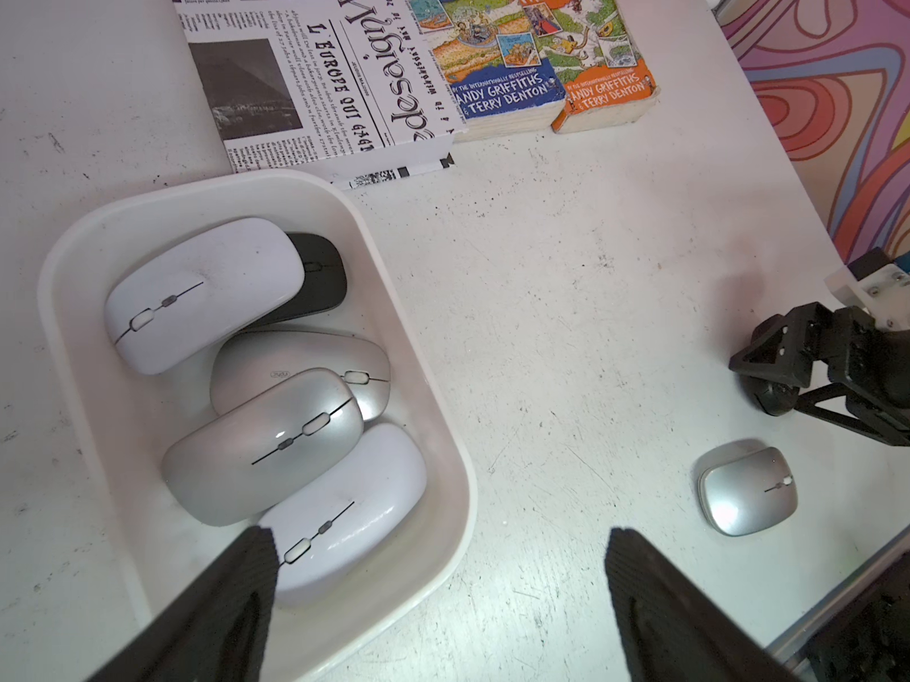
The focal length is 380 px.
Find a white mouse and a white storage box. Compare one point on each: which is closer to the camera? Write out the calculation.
White mouse: pixel (329, 524), depth ≈ 23.0 cm
White storage box: pixel (82, 275), depth ≈ 20.5 cm
Comparison: 20.5 < 23.0
Closer: white storage box
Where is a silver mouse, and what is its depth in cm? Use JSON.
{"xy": [745, 489], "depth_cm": 32.9}
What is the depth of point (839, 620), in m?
0.342
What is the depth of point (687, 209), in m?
0.438
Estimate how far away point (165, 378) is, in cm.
24.3
